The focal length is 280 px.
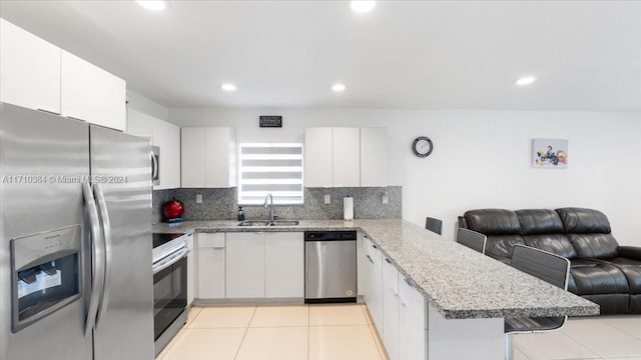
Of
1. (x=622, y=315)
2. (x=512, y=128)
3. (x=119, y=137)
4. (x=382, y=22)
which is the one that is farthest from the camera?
(x=512, y=128)

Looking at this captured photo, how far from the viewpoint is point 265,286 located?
3.19 m

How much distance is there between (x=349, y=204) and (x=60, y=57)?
9.61ft

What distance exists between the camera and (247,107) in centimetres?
371

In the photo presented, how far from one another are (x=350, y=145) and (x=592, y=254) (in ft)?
10.6

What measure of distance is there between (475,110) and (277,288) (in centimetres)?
346

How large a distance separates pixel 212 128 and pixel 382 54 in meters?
2.20

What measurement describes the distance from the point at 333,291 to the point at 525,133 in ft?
11.1

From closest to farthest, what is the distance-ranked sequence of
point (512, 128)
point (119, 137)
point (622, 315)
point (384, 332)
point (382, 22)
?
point (119, 137) → point (382, 22) → point (384, 332) → point (622, 315) → point (512, 128)

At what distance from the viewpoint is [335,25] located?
1749 millimetres

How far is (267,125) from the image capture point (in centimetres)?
374

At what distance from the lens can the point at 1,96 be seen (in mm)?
1105

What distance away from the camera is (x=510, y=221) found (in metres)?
3.61

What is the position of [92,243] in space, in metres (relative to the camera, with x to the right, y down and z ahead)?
(-0.91, 0.25, 1.13)

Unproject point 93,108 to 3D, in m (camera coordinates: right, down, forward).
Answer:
(-1.25, -0.40, 1.57)

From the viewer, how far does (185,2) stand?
152 cm

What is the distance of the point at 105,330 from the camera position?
1.26 metres

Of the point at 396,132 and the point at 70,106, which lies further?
the point at 396,132

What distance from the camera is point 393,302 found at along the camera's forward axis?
195 cm

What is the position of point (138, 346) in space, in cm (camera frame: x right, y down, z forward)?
(-97, 89, 151)

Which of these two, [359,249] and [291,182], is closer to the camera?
[359,249]

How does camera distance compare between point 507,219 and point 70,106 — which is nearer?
point 70,106

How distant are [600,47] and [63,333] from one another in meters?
3.54
